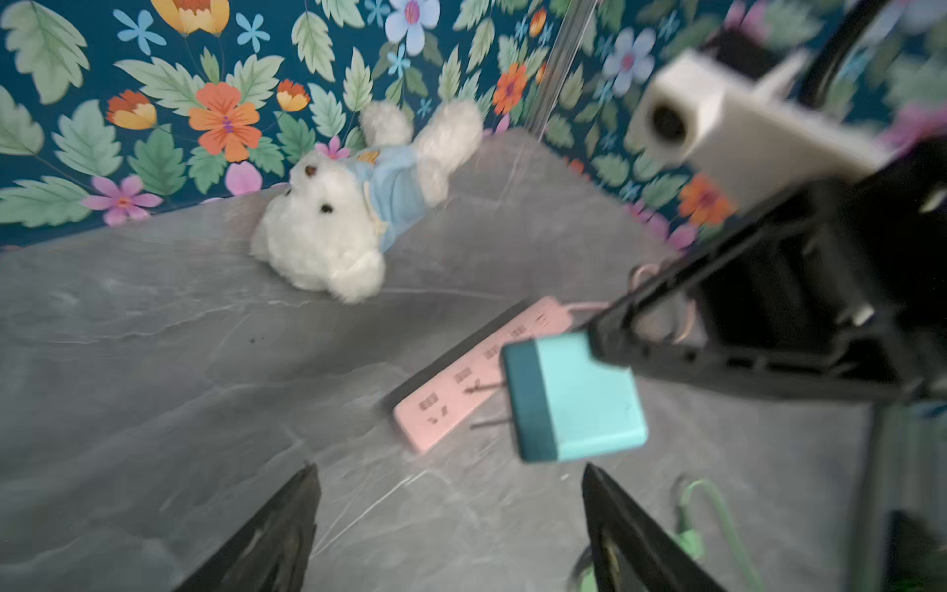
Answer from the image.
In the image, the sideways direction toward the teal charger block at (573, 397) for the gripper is right.
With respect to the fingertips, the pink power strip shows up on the left side of the frame.
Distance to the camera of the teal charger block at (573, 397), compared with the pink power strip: closer.
